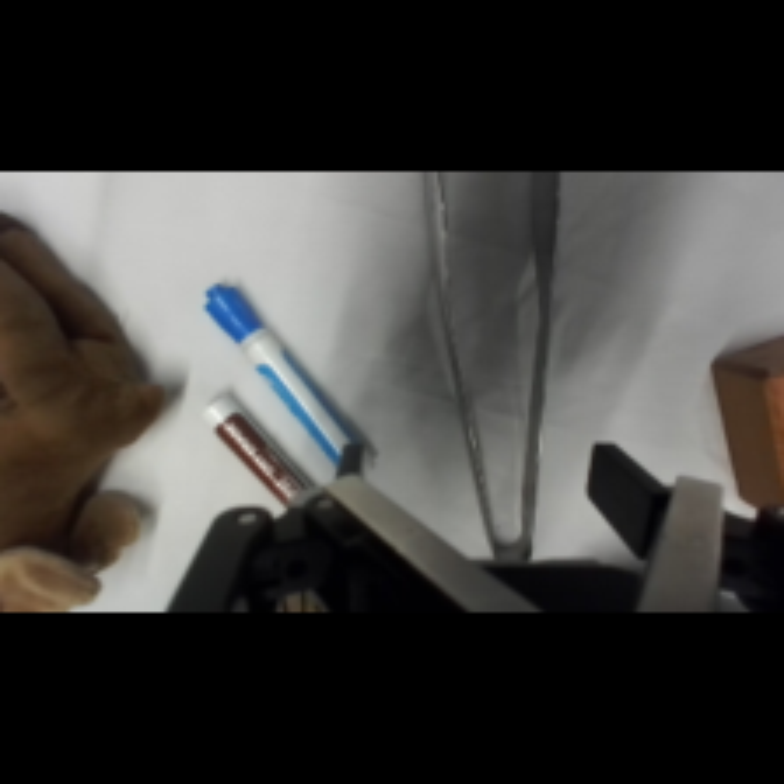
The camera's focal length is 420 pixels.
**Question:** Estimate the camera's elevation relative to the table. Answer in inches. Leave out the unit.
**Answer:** 9.1

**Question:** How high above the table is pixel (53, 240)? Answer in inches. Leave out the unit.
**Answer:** 0.0

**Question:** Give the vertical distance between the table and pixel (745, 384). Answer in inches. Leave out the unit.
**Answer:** 1.0

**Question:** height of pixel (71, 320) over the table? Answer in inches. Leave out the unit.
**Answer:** 0.7

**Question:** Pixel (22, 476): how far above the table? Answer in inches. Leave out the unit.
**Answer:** 1.8

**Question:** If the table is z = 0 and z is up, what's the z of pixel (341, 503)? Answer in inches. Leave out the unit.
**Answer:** 5.4

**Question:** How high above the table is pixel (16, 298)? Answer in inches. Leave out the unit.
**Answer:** 1.6

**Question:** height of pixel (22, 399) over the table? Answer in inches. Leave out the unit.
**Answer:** 1.8

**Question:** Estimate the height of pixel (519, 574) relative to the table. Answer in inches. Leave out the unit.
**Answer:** 6.1

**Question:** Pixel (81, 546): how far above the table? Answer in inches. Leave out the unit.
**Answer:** 1.0

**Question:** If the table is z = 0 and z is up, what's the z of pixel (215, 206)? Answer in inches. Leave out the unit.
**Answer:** 0.0

